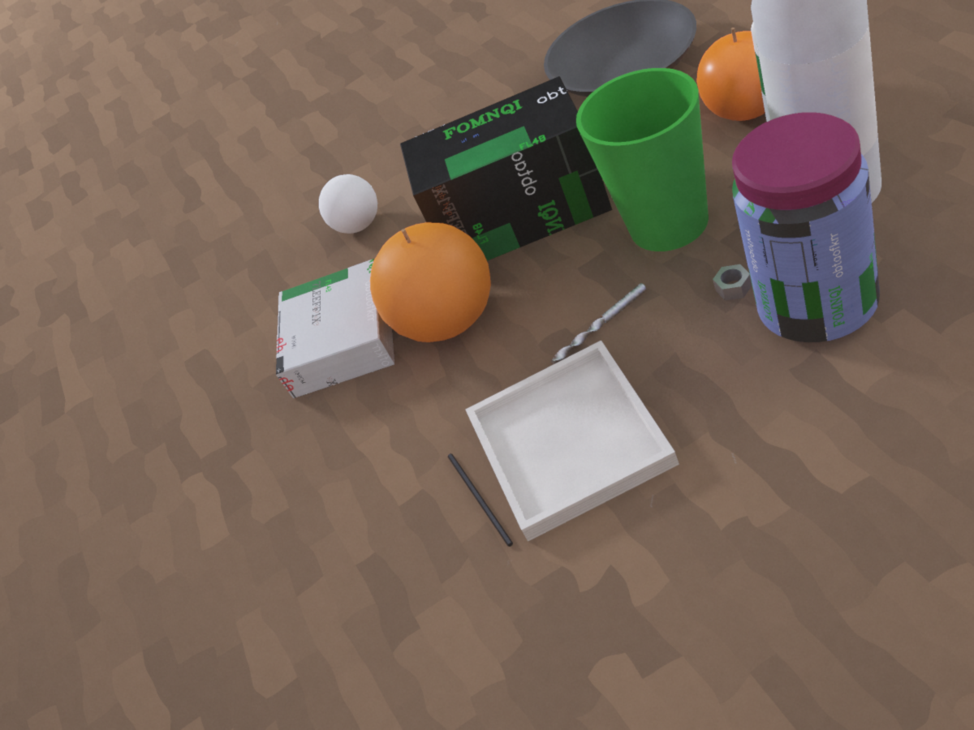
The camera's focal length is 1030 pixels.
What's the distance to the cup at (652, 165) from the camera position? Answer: 61.1 centimeters
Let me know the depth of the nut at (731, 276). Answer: 63.1 centimeters
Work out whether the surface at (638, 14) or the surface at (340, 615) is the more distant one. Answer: the surface at (638, 14)
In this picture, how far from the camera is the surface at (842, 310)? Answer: 55.6 centimeters
